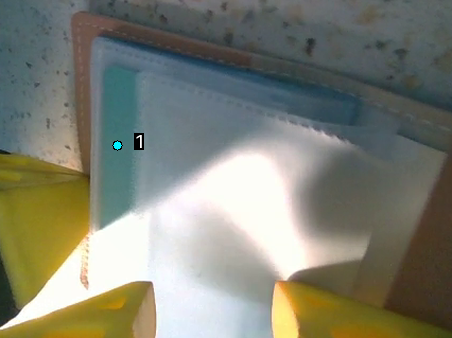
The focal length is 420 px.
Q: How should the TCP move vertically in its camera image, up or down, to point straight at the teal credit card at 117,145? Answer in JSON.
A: {"answer": "up"}
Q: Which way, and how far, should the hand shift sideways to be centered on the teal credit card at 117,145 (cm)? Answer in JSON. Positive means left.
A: {"left_cm": 2.7}
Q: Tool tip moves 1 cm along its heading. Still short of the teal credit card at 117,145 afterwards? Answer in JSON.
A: {"answer": true}
